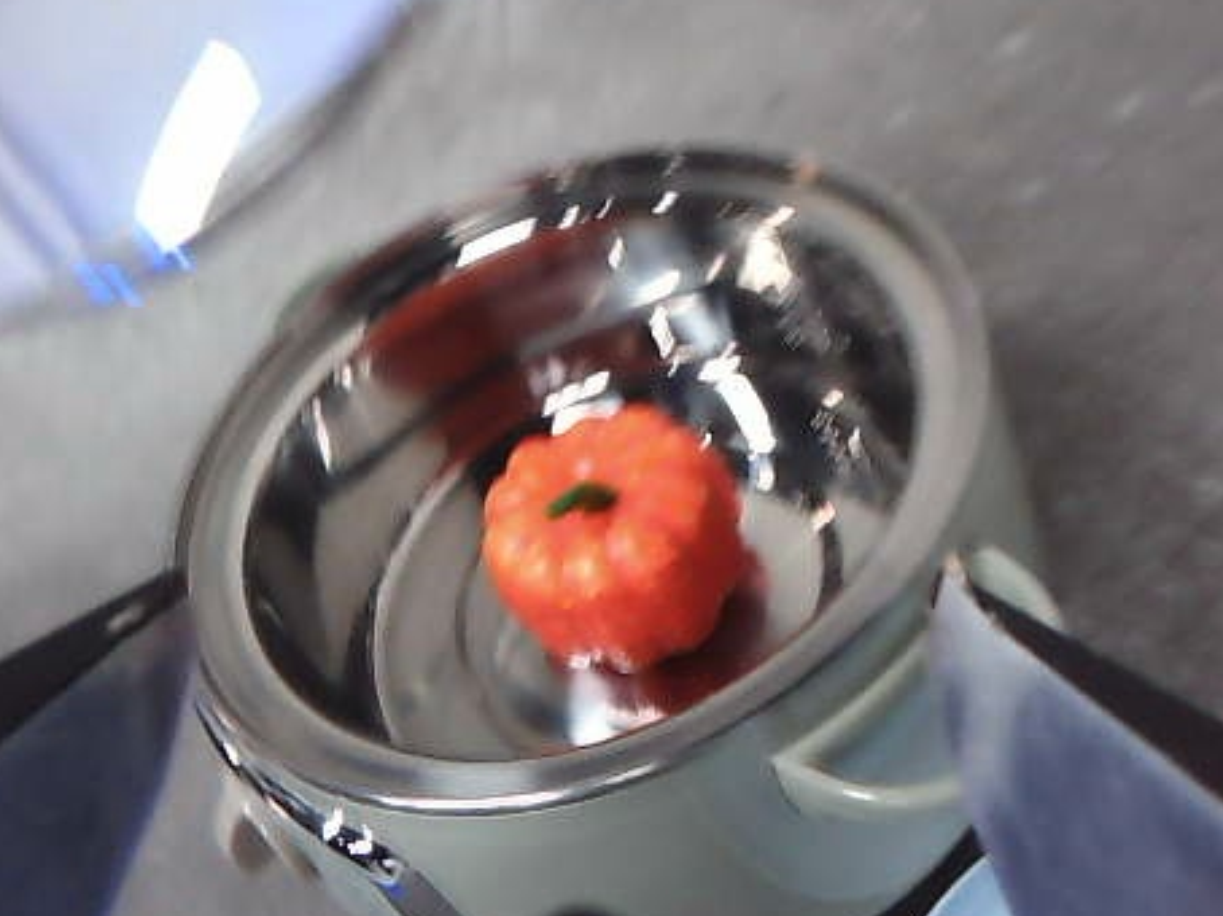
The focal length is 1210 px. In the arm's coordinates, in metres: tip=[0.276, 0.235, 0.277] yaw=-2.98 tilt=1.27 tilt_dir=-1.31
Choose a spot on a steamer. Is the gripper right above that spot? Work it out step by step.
Steamer: at (610, 871)
Where the gripper would land: below the picture
Offset right in the picture: about -0.034 m
Offset up in the picture: about 0.054 m
Picture right, in the arm's axes = (cos(yaw), sin(yaw)) = (cos(-2.98), sin(-2.98)) = (-0.987, -0.161)
Picture up, in the arm's axes = (-sin(yaw), cos(yaw)) = (0.161, -0.987)
Move = offset right * picture right + offset up * picture up = -0.034 * (-0.987, -0.161) + 0.054 * (0.161, -0.987) = (0.042, -0.048) m
Goal = tip + move = (0.276, 0.235) + (0.042, -0.048) = (0.318, 0.187) m
Length of the move = sqrt(0.042^2 + (-0.048)^2) = 0.064 m
Lined up (within 0.02 m)? 0.064 >= 0.02, so no
